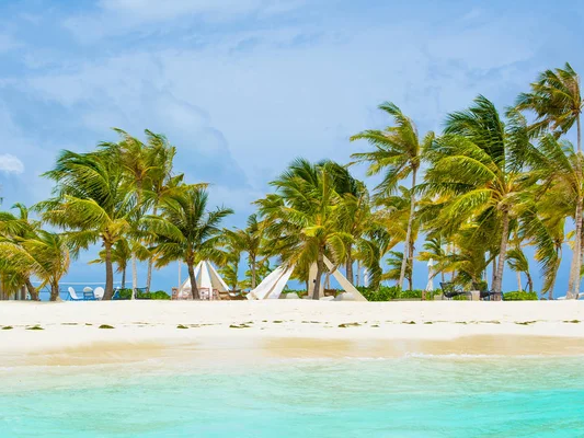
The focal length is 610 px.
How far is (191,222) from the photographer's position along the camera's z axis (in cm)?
2294

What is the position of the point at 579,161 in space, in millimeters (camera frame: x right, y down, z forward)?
(8856, -1775, 18996)

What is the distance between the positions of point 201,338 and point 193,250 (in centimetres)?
1373

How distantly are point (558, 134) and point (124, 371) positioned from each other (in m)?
22.0

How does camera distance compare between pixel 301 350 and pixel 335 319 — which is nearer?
pixel 301 350

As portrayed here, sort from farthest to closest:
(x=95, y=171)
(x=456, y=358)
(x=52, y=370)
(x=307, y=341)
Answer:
(x=95, y=171), (x=307, y=341), (x=456, y=358), (x=52, y=370)

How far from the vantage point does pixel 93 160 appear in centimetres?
2009

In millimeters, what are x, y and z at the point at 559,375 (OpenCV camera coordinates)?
(3257, 1903, 7498)

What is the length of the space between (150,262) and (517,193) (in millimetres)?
13363

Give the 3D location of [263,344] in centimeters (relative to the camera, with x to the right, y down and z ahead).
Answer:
(-44, 193, 939)

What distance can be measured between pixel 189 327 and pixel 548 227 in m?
18.3

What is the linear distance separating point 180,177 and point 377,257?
8943 millimetres

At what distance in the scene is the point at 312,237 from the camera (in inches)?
832

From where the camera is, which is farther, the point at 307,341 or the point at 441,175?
the point at 441,175

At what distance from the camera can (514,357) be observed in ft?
28.1

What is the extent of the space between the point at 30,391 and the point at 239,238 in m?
19.0

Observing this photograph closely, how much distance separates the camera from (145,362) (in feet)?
24.5

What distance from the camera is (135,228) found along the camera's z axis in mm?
20758

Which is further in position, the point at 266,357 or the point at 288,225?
the point at 288,225

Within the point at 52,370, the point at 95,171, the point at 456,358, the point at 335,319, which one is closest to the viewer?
the point at 52,370

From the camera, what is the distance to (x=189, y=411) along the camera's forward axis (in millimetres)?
5500

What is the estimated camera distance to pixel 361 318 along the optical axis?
14273 mm

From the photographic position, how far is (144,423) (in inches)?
202
